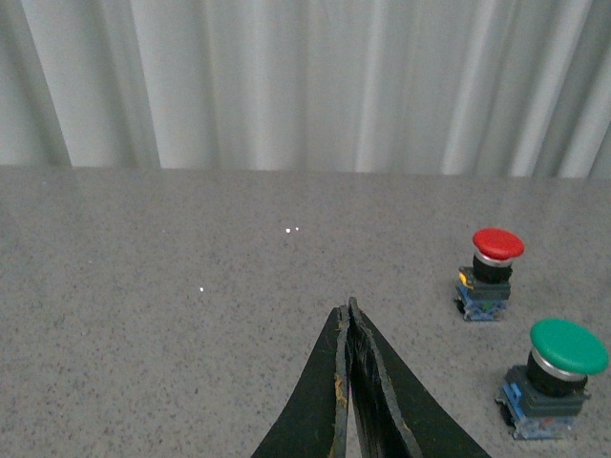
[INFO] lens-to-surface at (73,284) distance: 371 mm
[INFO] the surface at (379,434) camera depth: 69 mm
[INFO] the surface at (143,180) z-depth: 595 mm
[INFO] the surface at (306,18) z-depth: 534 mm
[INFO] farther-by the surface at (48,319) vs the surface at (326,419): 267 mm
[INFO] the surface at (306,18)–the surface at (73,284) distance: 452 mm
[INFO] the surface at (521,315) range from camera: 337 mm
